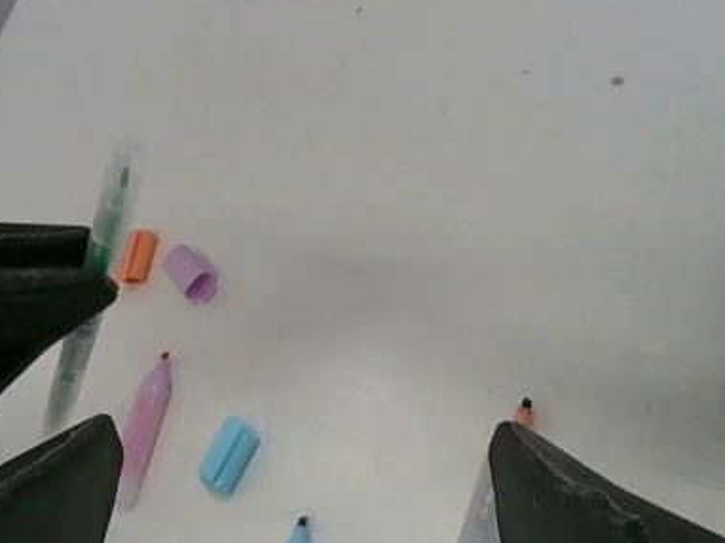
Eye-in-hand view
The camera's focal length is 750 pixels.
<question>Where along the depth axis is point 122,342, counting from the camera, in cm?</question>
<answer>53.5</answer>
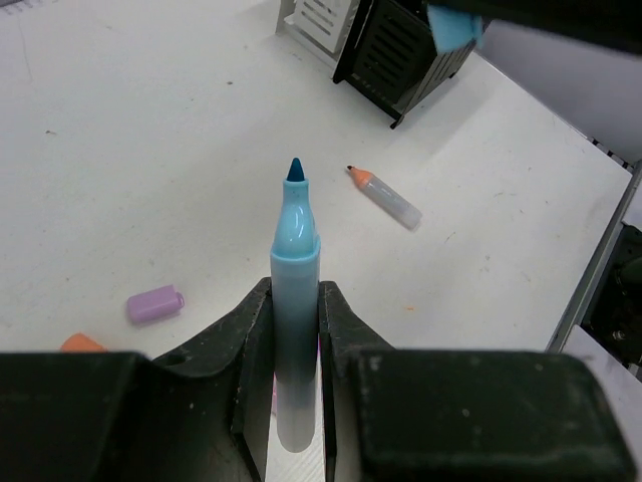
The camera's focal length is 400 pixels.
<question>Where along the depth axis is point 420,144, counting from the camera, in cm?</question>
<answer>52.1</answer>
